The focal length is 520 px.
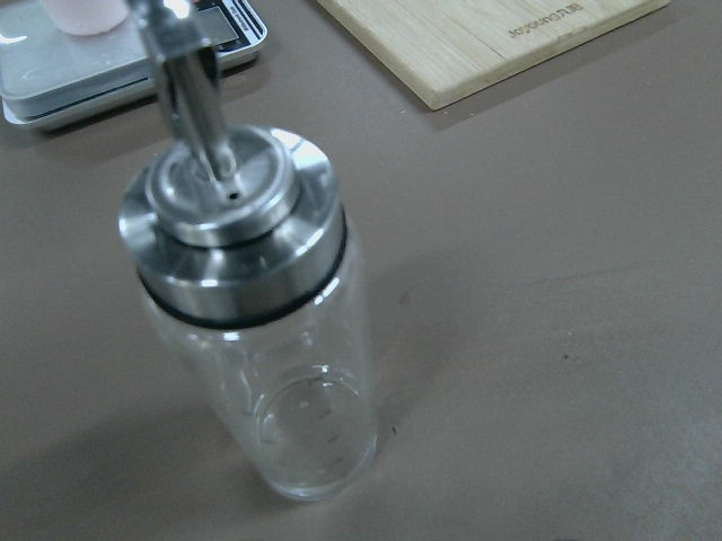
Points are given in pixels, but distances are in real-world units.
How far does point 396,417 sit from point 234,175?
0.176 meters

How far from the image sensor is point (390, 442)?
0.248 metres

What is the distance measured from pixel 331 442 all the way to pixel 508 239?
17.7 centimetres

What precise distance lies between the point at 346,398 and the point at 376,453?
0.279 ft

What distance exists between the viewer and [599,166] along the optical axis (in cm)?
33.8

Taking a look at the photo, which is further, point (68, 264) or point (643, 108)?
point (643, 108)

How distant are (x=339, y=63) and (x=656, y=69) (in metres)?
0.241

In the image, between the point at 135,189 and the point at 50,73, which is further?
the point at 50,73

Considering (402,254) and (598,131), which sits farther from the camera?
(598,131)

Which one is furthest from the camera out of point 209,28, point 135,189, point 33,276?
point 209,28

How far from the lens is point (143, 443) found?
256mm

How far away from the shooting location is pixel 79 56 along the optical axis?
382 mm

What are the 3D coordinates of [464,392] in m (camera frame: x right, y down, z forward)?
(0.051, 0.062, 0.259)

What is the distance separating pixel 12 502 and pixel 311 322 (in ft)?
0.690

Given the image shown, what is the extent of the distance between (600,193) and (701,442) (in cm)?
15.4

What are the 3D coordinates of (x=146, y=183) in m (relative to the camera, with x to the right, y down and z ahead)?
(-0.049, -0.019, 0.117)

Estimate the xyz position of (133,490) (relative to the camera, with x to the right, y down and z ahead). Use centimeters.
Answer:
(-10.7, 10.4, 24.3)

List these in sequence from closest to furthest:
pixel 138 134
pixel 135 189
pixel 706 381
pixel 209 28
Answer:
pixel 135 189 → pixel 706 381 → pixel 138 134 → pixel 209 28

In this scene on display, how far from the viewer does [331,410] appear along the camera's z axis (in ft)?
0.561

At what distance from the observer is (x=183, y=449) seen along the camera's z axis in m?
0.253

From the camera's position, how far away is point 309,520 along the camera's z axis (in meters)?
0.231

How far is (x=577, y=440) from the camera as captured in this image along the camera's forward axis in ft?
0.797

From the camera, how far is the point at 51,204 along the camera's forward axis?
351mm
